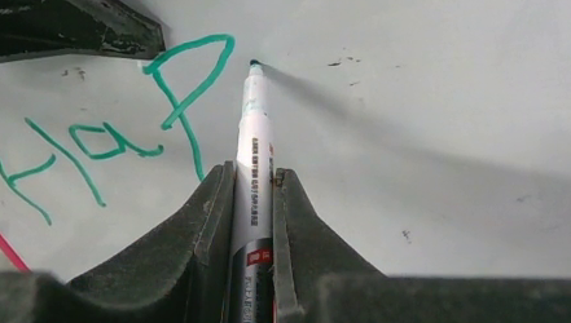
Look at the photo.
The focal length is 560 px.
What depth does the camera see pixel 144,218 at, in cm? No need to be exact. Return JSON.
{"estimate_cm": 25}
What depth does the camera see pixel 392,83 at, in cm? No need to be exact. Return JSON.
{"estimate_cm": 18}
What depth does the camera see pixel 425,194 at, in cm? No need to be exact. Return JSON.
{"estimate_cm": 21}
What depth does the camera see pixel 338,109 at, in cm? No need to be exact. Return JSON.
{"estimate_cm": 19}
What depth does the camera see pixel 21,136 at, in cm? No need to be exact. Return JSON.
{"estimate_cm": 23}
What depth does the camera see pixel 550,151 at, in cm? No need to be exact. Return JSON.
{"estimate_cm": 19}
